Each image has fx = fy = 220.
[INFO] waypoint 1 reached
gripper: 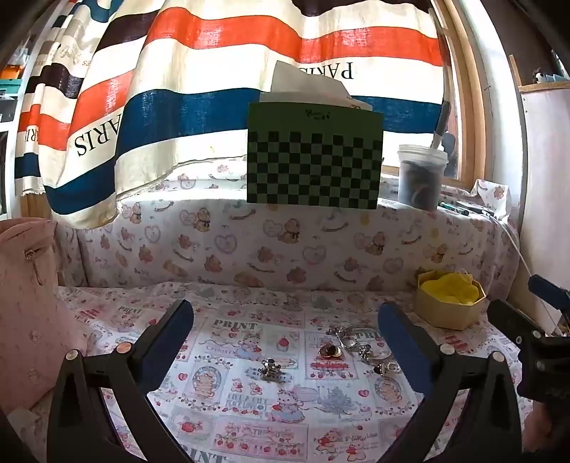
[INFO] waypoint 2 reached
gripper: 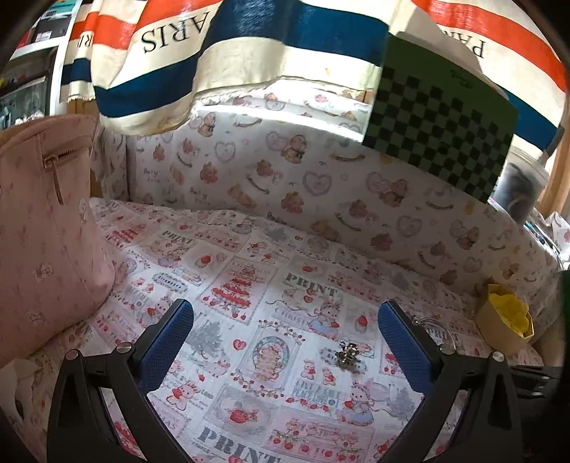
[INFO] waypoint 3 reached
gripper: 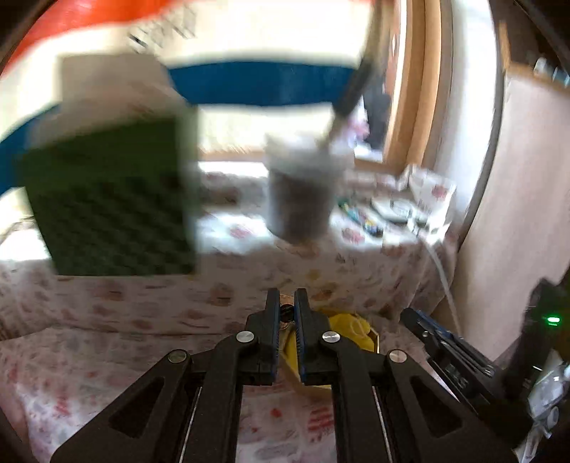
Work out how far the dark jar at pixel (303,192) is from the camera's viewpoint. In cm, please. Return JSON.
{"value_cm": 21.0}
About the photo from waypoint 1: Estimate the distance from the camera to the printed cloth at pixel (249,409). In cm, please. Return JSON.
{"value_cm": 14.0}
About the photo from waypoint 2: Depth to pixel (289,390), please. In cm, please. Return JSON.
{"value_cm": 12.8}
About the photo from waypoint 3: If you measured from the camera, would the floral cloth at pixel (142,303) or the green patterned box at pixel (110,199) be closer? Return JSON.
{"value": "green patterned box"}
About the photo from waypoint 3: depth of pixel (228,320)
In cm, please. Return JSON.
{"value_cm": 26.3}
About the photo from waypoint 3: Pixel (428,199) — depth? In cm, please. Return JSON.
{"value_cm": 32.7}
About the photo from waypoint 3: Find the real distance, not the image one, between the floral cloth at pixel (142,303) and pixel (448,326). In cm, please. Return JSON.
{"value_cm": 50.8}
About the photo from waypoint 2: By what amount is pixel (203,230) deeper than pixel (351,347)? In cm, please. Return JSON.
{"value_cm": 10.7}
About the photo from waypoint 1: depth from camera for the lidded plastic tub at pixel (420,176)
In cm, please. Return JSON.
{"value_cm": 29.5}
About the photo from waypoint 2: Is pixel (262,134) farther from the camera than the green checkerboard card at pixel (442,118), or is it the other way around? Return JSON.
{"value": "pixel (262,134)"}
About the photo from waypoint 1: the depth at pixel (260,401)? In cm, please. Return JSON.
{"value_cm": 14.9}
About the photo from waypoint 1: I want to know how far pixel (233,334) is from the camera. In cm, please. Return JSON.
{"value_cm": 23.2}
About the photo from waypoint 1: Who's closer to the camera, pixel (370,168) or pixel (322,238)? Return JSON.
{"value": "pixel (370,168)"}
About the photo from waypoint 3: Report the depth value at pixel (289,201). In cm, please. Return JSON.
{"value_cm": 21.8}
